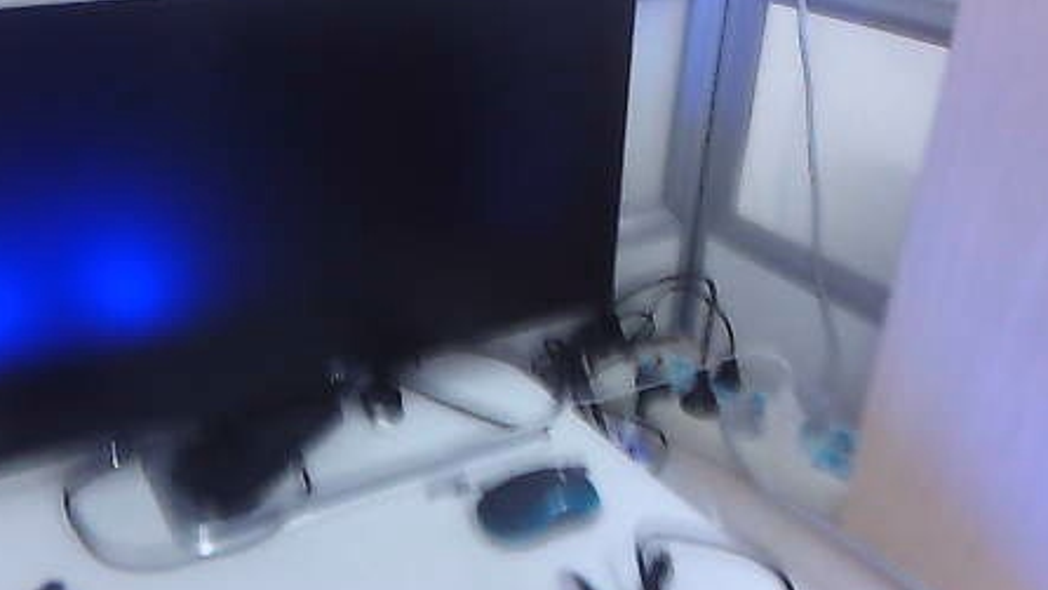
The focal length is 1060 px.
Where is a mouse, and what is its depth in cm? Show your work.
Location: (541, 499)
Edge pixels: (479, 526), (593, 482)
Size in the image = √((593 − 479)² + (526 − 482)²) = 122 px
Real size ≈ 9.7 cm
Depth = focal length × real size ÷ size in the image = 1060 × 9.7 ÷ 122 = 84.3 cm
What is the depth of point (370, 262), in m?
0.819
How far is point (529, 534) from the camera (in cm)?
78.9
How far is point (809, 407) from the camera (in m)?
0.971
